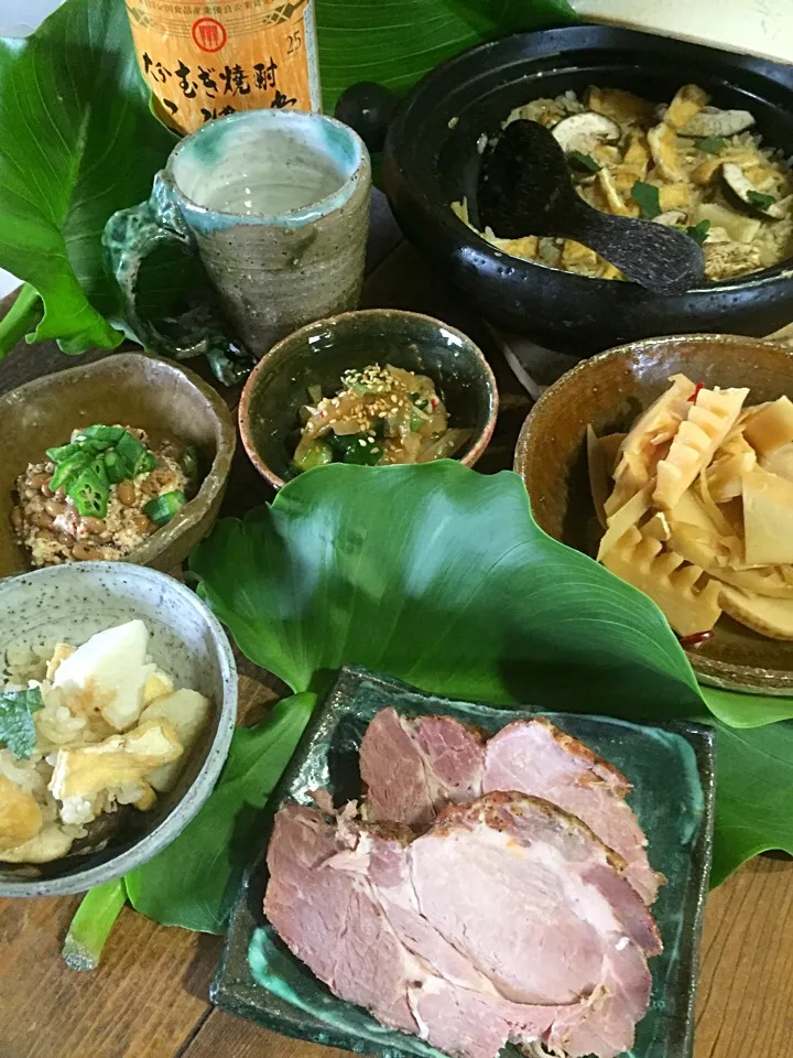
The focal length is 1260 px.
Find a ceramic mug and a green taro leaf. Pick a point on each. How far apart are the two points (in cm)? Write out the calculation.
Ceramic mug: pixel (252, 229), depth: about 50.1 cm
Green taro leaf: pixel (438, 593), depth: about 47.4 cm
Difference across the image: about 16.1 cm
Depth difference = 50.1 - 47.4 = 2.7 cm
Distance = sqrt(difference across the image^2 + depth difference^2) = sqrt(16.1^2 + 2.7^2) = 16.3 cm
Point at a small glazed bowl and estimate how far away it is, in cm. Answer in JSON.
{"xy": [362, 351], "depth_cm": 54.3}
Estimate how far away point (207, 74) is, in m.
0.54
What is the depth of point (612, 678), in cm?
46.4
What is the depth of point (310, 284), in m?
0.53
